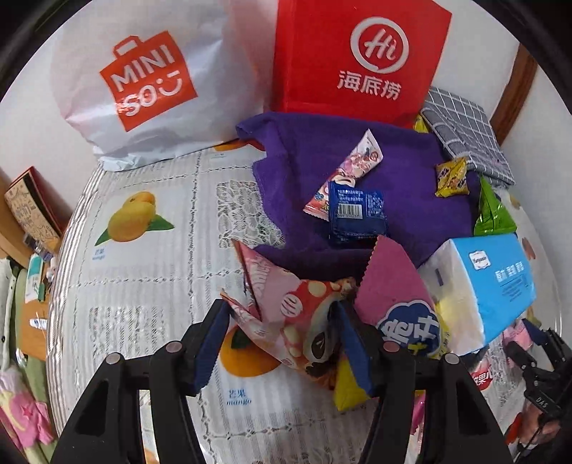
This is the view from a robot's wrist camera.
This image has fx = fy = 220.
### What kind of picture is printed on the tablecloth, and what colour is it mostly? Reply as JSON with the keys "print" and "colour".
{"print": "fruit", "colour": "orange"}

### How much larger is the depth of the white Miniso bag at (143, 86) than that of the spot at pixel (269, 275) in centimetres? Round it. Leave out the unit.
3

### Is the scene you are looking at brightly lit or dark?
Brightly lit

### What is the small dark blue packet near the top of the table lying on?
The purple cloth

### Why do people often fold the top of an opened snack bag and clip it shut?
It keeps out air and moisture so the snacks stay crisp for longer.

